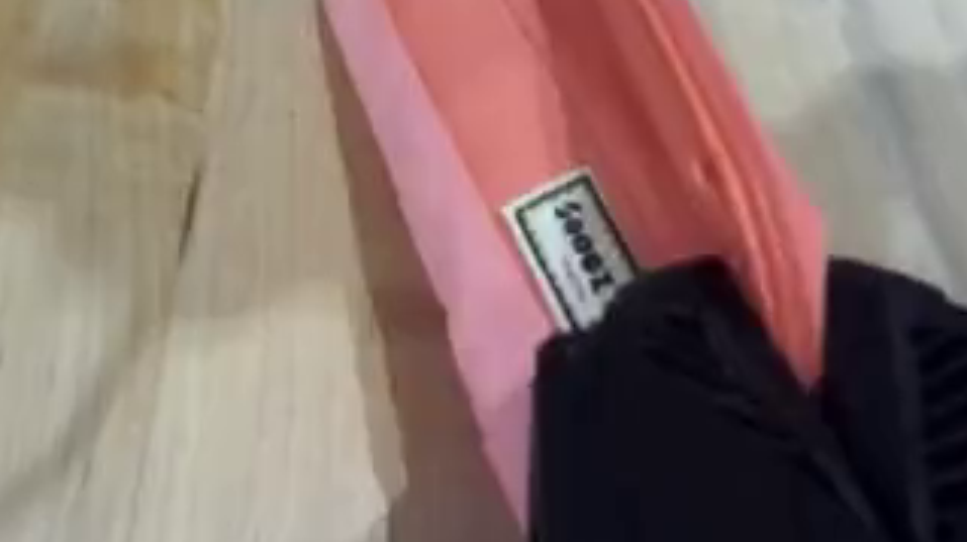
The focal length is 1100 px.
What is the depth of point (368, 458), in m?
0.252
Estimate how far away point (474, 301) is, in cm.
23.1
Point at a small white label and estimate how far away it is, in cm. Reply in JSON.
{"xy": [562, 222], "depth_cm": 22.6}
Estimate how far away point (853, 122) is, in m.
0.395
